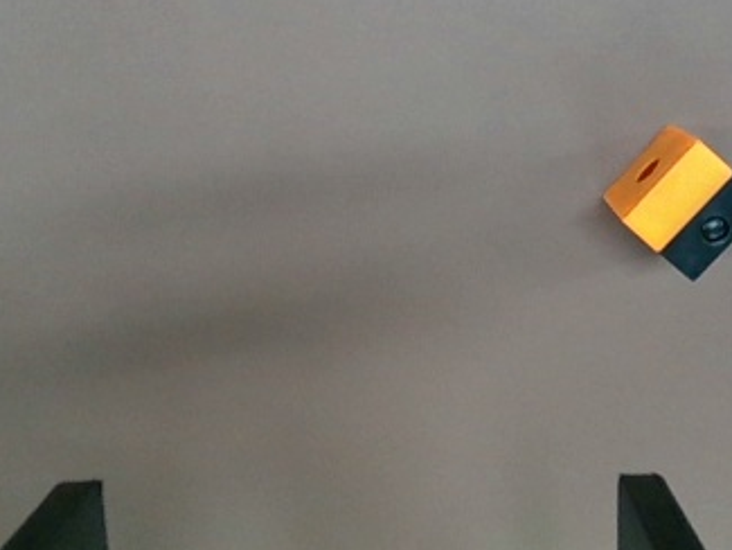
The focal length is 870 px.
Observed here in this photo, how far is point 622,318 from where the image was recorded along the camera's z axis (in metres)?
0.66

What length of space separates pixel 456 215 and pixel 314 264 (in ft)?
0.37

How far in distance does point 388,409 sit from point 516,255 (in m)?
0.16

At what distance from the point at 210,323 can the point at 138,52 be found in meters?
0.21

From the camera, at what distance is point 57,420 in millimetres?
720

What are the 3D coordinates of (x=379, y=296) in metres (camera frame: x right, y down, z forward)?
(0.011, 0.015, 0.668)

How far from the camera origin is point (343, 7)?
60.3 cm

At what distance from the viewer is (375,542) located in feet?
2.40

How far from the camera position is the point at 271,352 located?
68.9 centimetres

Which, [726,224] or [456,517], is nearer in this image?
[726,224]

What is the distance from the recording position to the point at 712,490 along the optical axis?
696 mm

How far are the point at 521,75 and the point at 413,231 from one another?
0.457 ft

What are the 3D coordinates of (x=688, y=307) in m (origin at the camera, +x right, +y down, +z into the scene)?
(0.243, 0.025, 0.651)

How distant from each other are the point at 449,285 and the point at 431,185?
0.08 m

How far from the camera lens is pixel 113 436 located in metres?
0.72

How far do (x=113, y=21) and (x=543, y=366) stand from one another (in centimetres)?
40.9

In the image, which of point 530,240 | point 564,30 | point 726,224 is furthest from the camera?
point 530,240

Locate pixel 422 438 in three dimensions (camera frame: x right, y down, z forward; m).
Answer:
(0.045, 0.126, 0.701)

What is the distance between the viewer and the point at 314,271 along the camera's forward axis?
0.67 meters

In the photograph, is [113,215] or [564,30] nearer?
[564,30]

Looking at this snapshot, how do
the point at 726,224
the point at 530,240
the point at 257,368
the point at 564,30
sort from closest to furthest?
the point at 726,224
the point at 564,30
the point at 530,240
the point at 257,368

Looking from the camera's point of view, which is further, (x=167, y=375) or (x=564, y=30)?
(x=167, y=375)

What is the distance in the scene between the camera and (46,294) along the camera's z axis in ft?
2.25
